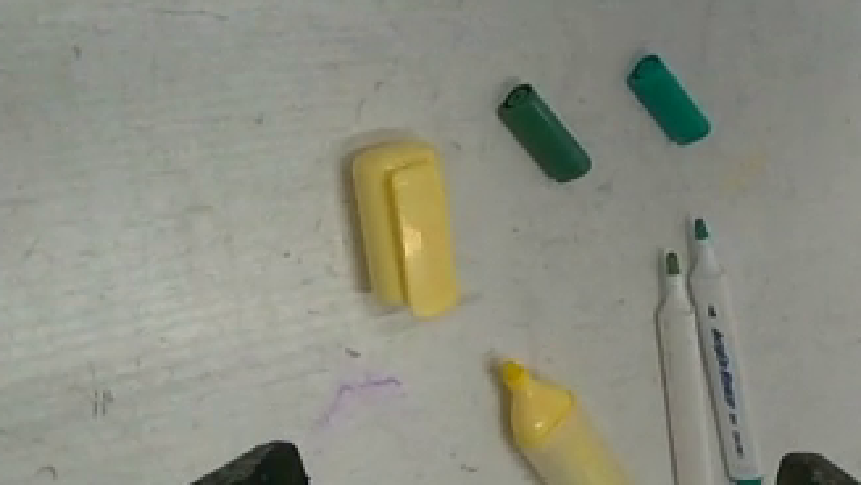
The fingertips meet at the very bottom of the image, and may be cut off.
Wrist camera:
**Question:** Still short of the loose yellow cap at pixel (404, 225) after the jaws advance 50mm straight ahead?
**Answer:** yes

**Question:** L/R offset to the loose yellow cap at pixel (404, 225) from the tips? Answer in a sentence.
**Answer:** I'd say 39mm to the left.

